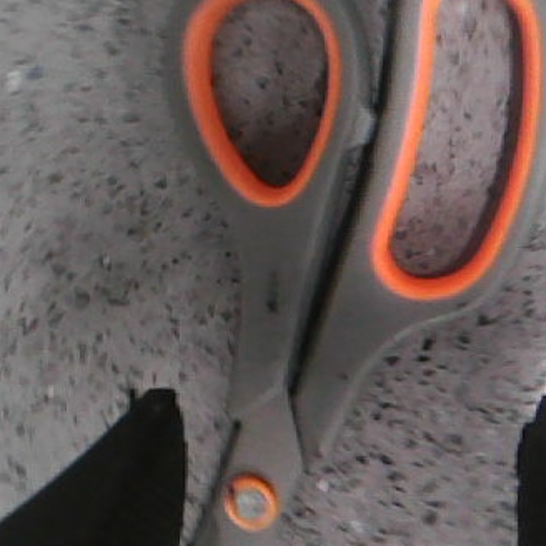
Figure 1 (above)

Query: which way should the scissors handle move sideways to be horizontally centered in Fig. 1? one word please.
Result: left
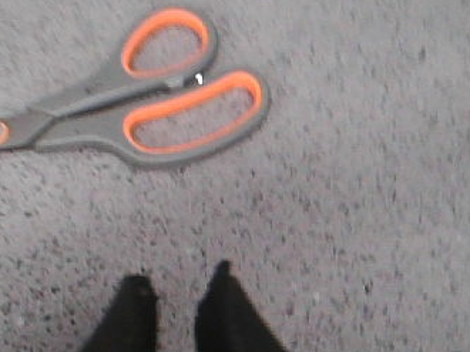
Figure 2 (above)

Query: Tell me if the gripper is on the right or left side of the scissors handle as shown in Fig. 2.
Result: right
